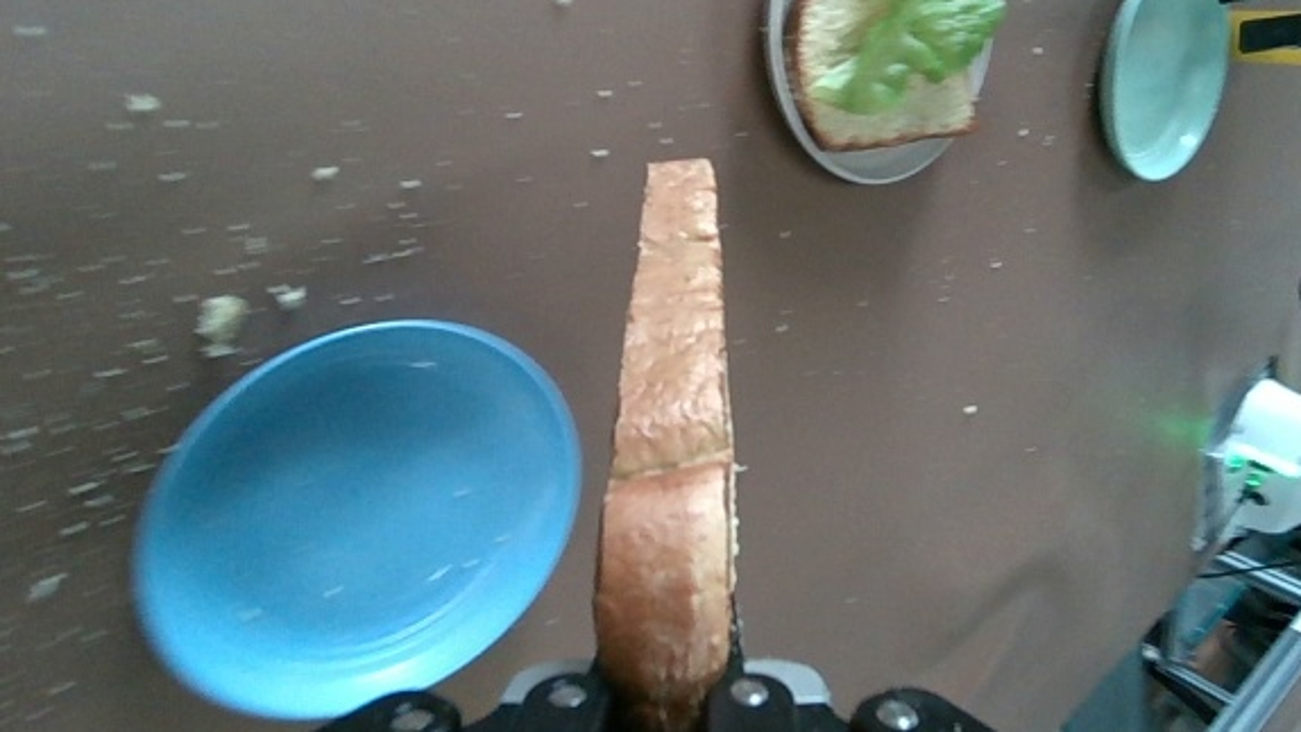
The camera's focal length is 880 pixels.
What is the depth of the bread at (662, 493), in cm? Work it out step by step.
Actual size ≈ 1.9 cm
Opposite edges: (607, 492), (733, 495)
Size in the image = √((733 - 607)² + (495 - 492)²) = 126 px
Distance = focal length · actual size / size in the image = 880 · 1.9 / 126 = 13.3 cm
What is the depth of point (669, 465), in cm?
13.5
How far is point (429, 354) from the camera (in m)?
0.418
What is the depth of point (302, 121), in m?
0.375
